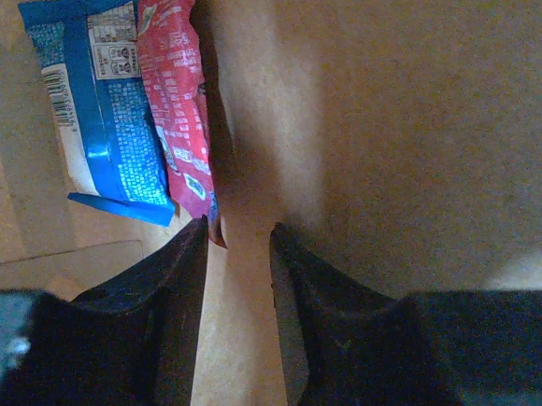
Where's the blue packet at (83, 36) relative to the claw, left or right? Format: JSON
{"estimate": "left"}

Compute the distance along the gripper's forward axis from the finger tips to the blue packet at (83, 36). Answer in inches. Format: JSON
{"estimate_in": 3.0}

